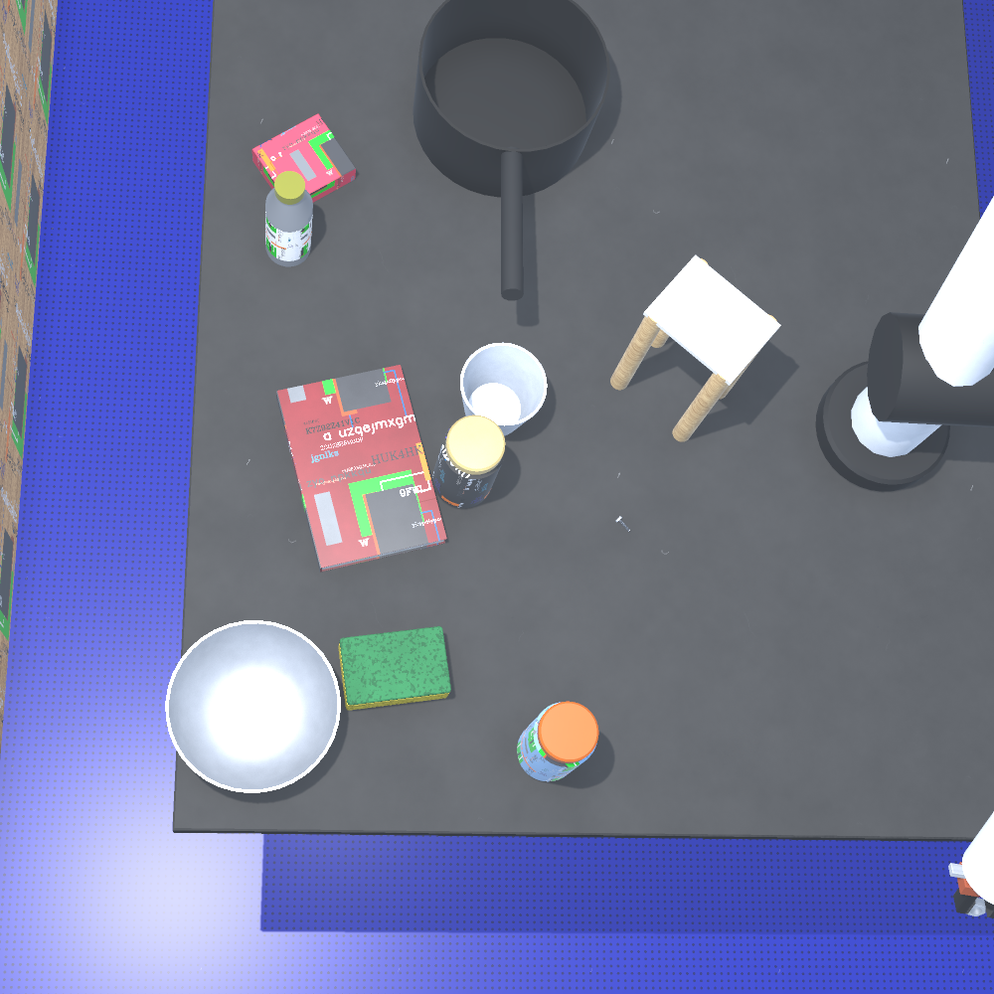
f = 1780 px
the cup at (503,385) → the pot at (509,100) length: 0.33m
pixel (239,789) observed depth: 1.67m
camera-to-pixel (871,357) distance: 1.76m
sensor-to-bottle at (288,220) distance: 1.77m
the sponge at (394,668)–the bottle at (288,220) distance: 0.46m
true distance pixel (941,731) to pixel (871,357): 0.39m
